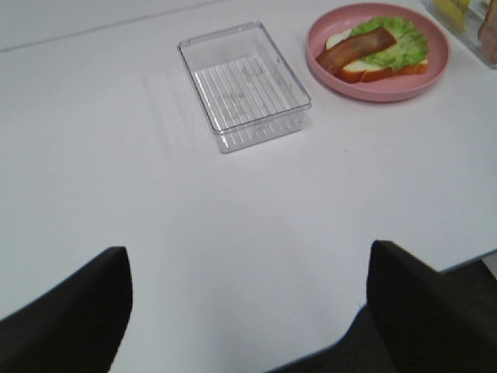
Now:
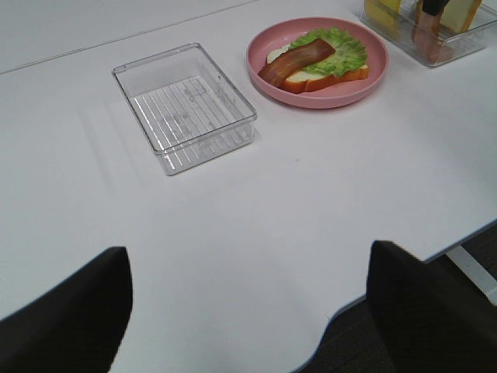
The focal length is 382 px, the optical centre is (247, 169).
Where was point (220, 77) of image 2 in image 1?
[279, 60]
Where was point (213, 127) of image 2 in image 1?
[268, 111]
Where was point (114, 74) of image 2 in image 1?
[179, 48]
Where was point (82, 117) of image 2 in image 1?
[146, 87]
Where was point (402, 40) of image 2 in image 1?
[467, 36]
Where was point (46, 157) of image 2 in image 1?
[113, 122]
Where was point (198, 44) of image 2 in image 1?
[260, 23]
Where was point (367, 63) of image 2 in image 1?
[428, 58]
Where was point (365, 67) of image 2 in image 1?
[425, 62]
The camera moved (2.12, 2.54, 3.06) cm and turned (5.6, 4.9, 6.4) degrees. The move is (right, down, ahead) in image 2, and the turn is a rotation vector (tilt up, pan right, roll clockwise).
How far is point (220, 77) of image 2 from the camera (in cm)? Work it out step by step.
Same point in image 1: (279, 60)
Lens distortion: small
With the camera's turn undone = (279, 60) rotated by (-5.6, -4.9, -6.4) degrees = (236, 99)
Parallax in y = 99 - 77 = 22 px
Pixels from centre = 99 - 169 = -70 px
Depth = (focal length * move down - pixels from centre * move ahead) / parallax = (382 * 2.54 - (-70) * 3.06) / 22 = (970.28 - (-214.2)) / 22 = 1184.48 / 22 = 53.8 cm
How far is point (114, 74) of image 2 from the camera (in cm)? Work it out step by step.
Same point in image 1: (179, 48)
Lens distortion: small
With the camera's turn undone = (179, 48) rotated by (-5.6, -4.9, -6.4) degrees = (136, 96)
Parallax in x = 136 - 114 = 22 px
Pixels from centre = 136 - 247 = -111 px
Depth = (focal length * move right - pixels from centre * move ahead) / parallax = (382 * 2.12 - (-111) * 3.06) / 22 = (809.84 - (-339.66)) / 22 = 1149.5 / 22 = 52.2 cm
